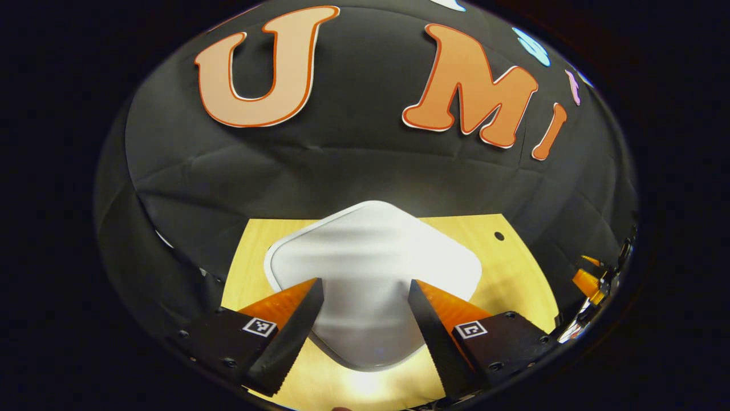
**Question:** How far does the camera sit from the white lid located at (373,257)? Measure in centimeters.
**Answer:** about 22.2 cm

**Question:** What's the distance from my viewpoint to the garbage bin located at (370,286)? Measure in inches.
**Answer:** about 7.3 in

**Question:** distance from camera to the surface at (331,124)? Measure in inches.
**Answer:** about 13.0 in

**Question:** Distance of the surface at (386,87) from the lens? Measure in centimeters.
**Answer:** about 26.7 cm

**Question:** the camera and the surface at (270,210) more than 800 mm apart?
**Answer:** no

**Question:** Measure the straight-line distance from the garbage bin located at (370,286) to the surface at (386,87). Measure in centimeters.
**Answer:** about 36.6 cm

